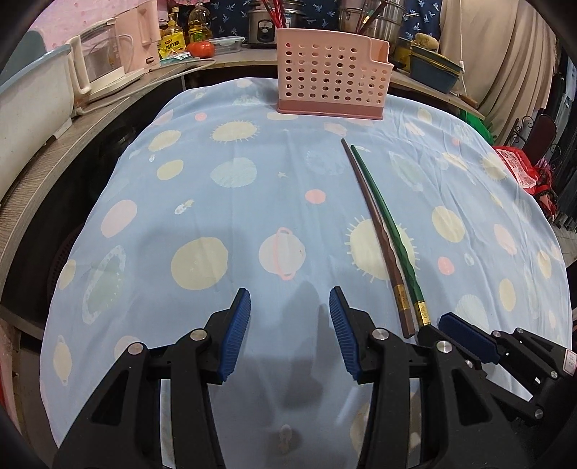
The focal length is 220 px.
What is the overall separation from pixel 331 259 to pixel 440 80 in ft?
2.840

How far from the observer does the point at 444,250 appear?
174 millimetres

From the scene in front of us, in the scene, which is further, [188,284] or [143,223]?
[143,223]

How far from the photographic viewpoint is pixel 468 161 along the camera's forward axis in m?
0.276

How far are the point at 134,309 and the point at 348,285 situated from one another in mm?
162

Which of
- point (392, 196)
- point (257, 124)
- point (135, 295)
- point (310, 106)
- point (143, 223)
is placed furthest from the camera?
point (310, 106)

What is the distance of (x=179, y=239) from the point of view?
6.70 inches

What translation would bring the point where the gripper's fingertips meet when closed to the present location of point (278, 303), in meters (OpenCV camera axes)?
(-0.007, 0.012, 0.014)

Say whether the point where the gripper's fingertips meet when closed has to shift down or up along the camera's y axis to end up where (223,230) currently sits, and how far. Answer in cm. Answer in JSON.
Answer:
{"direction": "up", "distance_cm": 3.8}

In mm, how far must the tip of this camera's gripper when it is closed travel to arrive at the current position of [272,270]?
33

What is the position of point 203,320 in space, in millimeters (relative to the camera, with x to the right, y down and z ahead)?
(-57, 58, 133)

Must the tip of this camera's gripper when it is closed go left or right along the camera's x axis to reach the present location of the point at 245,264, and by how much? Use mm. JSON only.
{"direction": "left", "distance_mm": 32}

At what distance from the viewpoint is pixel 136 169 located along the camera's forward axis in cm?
23.0

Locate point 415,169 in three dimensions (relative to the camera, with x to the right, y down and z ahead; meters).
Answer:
(0.163, -0.083, 0.243)

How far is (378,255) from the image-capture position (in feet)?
0.554

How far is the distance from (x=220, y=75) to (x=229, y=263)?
2.377 feet

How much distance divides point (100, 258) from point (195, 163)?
147 mm

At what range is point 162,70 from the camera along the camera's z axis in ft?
1.323

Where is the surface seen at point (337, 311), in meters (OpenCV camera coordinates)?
(0.025, 0.041, 0.110)

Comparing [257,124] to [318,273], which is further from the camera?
[257,124]

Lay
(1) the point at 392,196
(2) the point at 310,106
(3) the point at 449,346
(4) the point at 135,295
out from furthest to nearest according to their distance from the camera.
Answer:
(2) the point at 310,106
(1) the point at 392,196
(4) the point at 135,295
(3) the point at 449,346

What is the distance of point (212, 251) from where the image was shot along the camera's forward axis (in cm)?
16.6

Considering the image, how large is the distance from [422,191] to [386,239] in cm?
9.8

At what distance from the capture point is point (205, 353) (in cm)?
7.0

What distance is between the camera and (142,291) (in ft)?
0.455

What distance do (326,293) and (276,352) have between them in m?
0.054

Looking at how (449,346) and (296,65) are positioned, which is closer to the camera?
(449,346)
